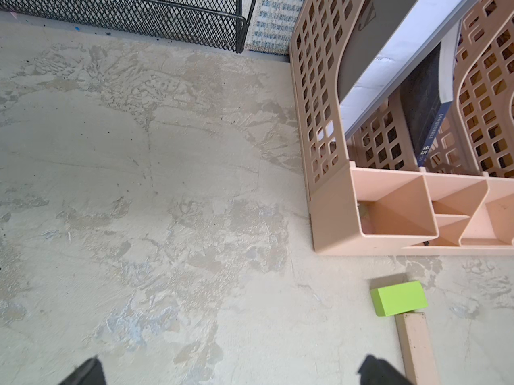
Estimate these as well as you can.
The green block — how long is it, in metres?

About 0.066 metres.

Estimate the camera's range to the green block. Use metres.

It's about 0.314 metres away.

